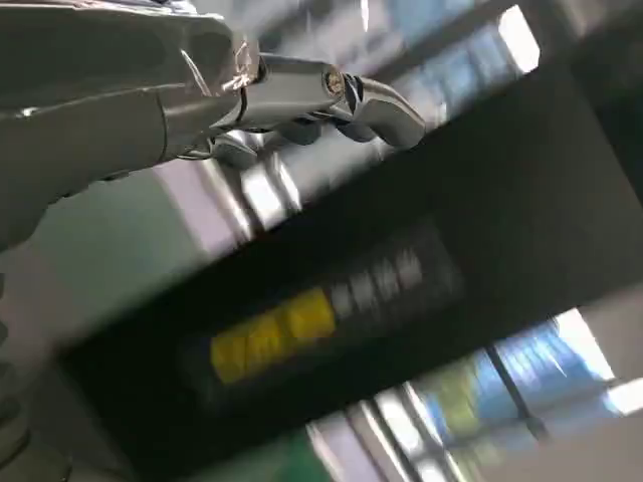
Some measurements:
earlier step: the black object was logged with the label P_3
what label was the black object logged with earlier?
it was logged with the label P_3.
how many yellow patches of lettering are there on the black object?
just one
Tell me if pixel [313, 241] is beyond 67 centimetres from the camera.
no
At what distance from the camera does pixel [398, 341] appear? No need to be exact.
27 centimetres
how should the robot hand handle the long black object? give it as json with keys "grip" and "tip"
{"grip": "fingers on opposite long sides", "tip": "hold it firmly but gently and move slowly so it doesn't slip"}
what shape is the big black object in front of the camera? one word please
rectangular
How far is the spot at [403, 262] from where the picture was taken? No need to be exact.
26 centimetres
